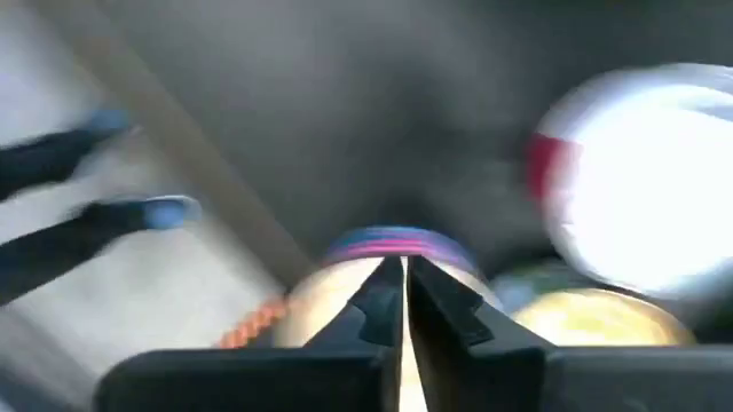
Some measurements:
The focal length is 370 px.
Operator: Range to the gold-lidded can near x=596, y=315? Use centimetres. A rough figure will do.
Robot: ~16 centimetres
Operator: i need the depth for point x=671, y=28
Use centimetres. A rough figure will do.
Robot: ~15 centimetres
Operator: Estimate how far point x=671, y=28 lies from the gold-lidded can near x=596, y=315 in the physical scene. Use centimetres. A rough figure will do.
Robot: ~12 centimetres
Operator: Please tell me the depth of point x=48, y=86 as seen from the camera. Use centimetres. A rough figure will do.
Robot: ~19 centimetres
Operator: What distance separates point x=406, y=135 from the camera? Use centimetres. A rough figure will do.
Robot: ~17 centimetres
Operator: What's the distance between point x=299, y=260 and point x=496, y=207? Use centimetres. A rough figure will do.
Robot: ~11 centimetres
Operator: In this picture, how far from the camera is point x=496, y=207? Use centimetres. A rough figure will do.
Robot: ~18 centimetres
